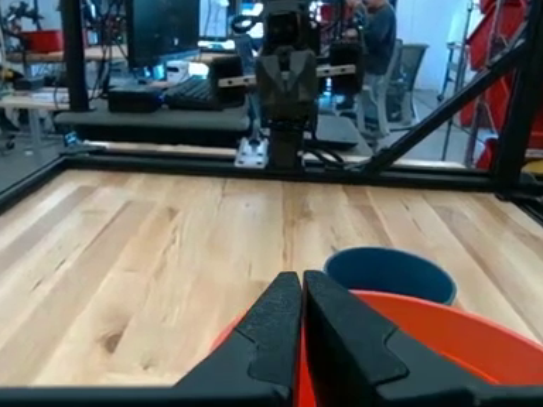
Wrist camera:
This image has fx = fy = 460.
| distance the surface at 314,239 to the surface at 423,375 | 504 mm |
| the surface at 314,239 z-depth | 561 mm |
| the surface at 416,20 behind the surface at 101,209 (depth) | 3889 mm |
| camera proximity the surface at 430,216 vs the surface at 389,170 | the surface at 430,216 |
